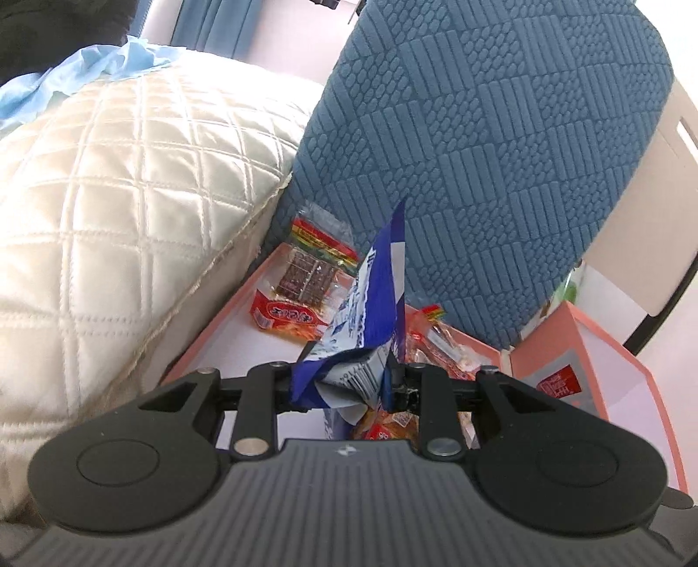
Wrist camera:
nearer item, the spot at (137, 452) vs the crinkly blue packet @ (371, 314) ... spot at (137, 452)
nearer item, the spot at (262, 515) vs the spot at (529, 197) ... spot at (262, 515)
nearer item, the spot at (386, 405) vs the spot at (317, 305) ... spot at (386, 405)
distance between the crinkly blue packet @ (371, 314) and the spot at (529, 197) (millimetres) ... 297
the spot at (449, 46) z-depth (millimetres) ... 260
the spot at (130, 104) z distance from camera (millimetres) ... 242
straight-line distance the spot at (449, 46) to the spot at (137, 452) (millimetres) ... 369
